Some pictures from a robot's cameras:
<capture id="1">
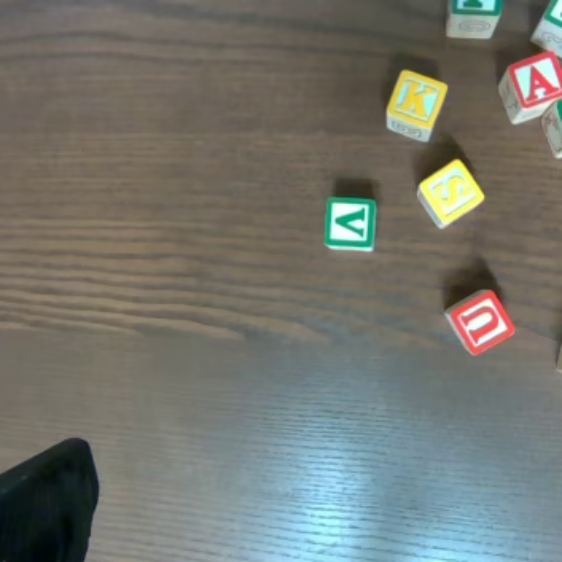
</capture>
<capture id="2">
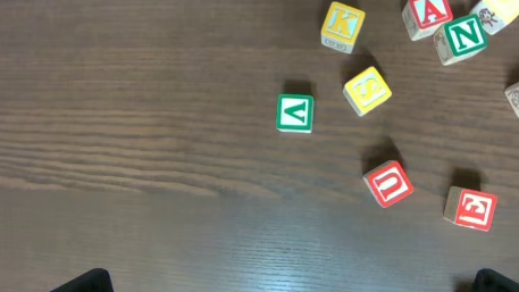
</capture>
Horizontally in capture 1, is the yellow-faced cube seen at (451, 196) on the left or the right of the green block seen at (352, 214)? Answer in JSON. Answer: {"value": "right"}
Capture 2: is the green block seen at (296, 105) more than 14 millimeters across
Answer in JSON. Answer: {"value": true}
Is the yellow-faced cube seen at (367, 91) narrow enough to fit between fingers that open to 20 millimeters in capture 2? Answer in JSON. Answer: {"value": false}
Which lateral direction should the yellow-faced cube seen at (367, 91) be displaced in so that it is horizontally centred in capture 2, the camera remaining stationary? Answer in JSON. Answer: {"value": "left"}
